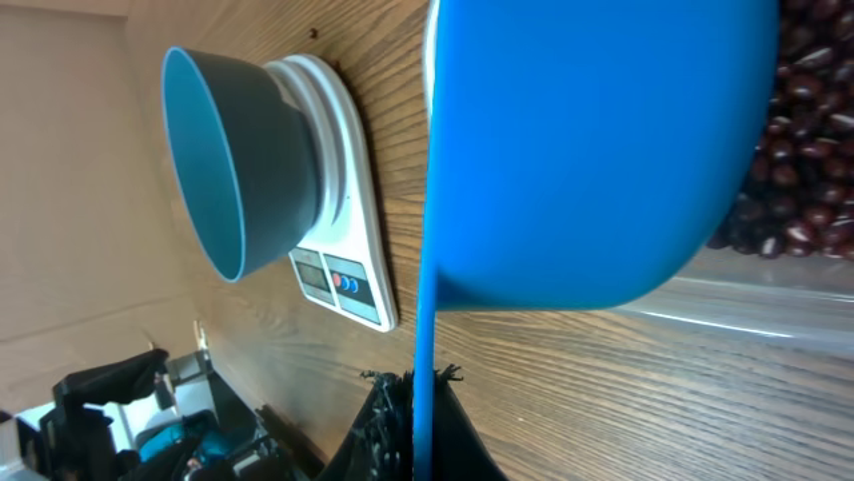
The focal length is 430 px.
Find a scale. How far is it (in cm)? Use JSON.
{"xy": [336, 258], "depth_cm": 35.6}
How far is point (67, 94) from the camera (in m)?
0.857
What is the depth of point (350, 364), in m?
0.440
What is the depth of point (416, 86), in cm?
26.6
